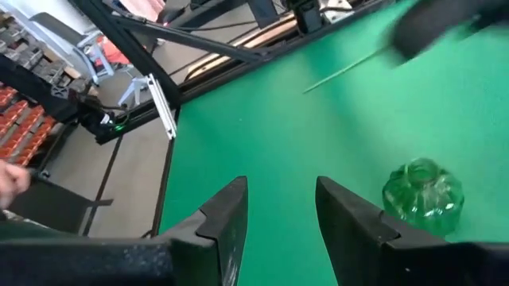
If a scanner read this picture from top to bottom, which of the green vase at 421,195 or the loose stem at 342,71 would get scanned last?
the green vase
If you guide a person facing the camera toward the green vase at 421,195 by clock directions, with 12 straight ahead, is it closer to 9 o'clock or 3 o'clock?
9 o'clock
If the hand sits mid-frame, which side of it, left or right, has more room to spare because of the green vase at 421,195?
left
